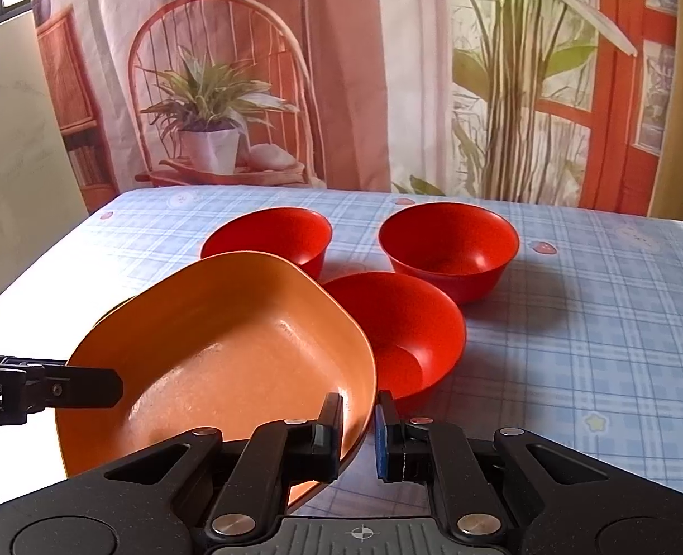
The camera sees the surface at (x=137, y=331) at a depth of 19.6 cm.
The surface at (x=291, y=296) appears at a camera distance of 20.4 cm.
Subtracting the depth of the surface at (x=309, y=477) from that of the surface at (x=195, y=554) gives -4.3 cm.
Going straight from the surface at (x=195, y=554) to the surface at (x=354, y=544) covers 2.3 cm.
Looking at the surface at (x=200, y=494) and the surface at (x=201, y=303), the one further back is the surface at (x=201, y=303).
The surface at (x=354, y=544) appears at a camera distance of 5.1 cm.
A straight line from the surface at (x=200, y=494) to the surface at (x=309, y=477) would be 2.9 cm long.
